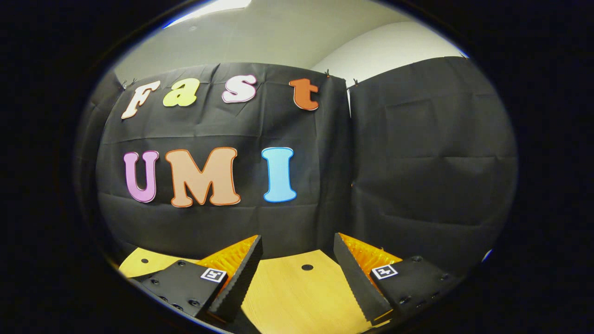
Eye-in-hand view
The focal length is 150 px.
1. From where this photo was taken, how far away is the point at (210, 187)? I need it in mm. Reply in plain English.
From the viewpoint of this photo, the point at (210, 187) is 611 mm away.
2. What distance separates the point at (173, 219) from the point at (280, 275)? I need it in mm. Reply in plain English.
The 3D distance between the point at (173, 219) and the point at (280, 275) comes to 549 mm.
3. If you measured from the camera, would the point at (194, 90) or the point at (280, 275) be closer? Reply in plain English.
The point at (194, 90) and the point at (280, 275) differ in depth, and the closer of them is the point at (280, 275).
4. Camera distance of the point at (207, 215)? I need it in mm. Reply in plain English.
The point at (207, 215) has a depth from the camera of 598 mm.
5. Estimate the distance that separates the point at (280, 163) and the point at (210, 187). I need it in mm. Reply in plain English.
A straight line from the point at (280, 163) to the point at (210, 187) would be 349 mm long.
